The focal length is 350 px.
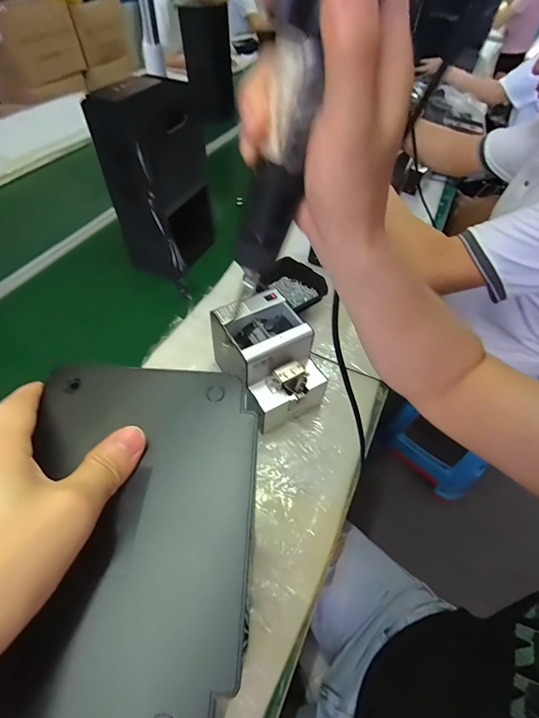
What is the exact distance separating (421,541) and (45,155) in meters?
1.849

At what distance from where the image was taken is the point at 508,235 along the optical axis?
1.783 ft

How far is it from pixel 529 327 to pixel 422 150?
1.716 ft

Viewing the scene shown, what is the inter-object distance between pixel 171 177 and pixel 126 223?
14.4 cm

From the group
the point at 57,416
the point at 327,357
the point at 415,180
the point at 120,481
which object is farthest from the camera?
the point at 415,180

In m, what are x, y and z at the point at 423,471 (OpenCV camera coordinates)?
(0.553, 0.404, 1.275)

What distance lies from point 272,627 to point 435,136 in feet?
3.403

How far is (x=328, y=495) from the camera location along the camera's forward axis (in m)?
0.544

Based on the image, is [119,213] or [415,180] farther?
[415,180]

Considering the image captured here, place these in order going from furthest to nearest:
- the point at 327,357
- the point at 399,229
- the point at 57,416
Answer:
the point at 327,357
the point at 399,229
the point at 57,416

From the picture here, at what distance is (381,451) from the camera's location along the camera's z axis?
1303 mm

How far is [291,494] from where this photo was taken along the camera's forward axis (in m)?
0.540

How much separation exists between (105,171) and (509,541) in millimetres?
1568

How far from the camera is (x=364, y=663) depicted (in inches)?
19.40

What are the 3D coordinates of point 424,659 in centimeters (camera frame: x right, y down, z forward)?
(22.1, 42.7, 50.4)

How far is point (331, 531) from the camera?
51.5 cm

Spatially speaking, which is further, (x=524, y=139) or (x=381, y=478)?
(x=381, y=478)

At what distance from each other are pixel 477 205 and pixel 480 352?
3.529 feet

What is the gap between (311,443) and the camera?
59.3cm

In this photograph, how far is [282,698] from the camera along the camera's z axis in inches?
16.09

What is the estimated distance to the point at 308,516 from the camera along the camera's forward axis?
1.718ft

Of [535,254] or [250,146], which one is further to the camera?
[535,254]

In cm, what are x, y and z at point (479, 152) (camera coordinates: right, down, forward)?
(50.3, -49.6, 85.0)
